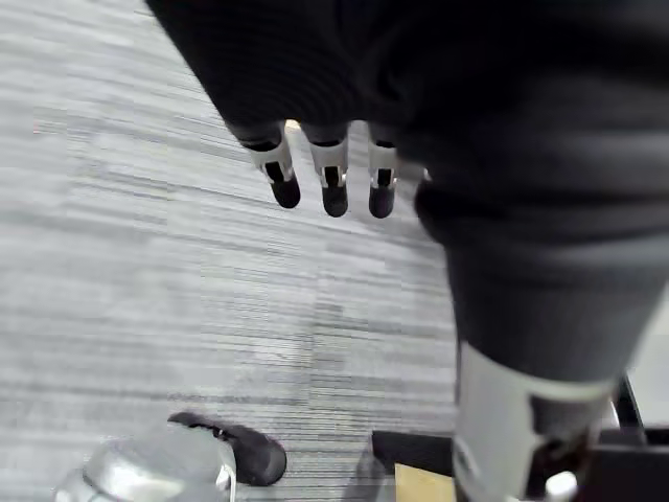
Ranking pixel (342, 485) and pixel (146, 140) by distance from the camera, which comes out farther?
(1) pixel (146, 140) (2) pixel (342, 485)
1
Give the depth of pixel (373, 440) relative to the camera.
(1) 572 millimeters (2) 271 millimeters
1
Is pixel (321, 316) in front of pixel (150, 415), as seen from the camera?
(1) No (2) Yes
1
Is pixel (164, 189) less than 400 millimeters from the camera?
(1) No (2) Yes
1
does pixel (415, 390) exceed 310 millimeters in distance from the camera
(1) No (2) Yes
2
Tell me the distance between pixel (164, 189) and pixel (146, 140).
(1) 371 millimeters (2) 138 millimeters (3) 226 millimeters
2
